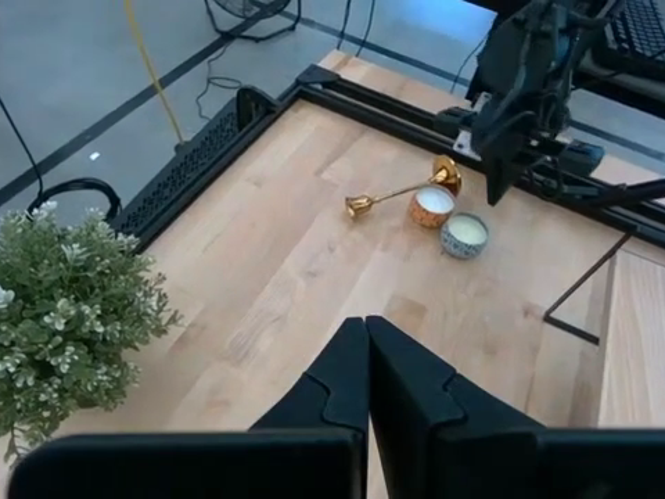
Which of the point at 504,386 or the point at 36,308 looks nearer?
the point at 36,308

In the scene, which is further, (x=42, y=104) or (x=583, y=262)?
(x=42, y=104)

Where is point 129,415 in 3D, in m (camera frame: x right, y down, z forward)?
(-0.205, 0.167, 0.442)

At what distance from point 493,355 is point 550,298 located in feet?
0.425

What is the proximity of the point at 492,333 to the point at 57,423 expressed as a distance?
1.522ft

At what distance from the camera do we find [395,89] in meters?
0.843

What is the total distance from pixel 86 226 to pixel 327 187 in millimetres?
373

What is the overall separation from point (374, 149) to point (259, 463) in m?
0.730

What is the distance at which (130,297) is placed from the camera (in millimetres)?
360

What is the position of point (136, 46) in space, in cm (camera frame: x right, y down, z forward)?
(-102.0, -105.7, 229.2)

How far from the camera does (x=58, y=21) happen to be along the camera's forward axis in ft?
7.691

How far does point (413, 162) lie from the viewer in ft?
2.392

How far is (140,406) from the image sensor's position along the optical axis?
1.469ft

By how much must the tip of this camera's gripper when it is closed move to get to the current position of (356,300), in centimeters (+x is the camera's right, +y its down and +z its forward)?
(2.3, 4.3, 45.0)

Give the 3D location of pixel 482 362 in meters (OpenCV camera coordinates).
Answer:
(0.176, 0.133, 0.529)

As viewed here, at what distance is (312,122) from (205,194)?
23.6 centimetres

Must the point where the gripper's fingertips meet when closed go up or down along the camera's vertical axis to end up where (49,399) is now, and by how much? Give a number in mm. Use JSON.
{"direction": "down", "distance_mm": 87}

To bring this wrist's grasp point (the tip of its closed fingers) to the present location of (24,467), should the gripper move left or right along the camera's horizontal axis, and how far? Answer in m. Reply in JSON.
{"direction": "left", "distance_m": 0.032}

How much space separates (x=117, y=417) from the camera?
438mm

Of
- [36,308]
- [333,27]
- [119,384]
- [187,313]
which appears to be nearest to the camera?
[36,308]

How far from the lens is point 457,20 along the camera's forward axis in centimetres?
300.0

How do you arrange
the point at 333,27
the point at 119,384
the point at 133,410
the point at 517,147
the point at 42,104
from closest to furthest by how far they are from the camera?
1. the point at 119,384
2. the point at 133,410
3. the point at 517,147
4. the point at 42,104
5. the point at 333,27

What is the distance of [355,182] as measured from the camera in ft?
2.250

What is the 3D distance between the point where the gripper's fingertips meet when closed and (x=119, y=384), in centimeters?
29.8

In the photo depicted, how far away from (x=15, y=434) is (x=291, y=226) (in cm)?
38.8

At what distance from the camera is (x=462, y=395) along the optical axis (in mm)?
67

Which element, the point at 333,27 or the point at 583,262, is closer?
the point at 583,262
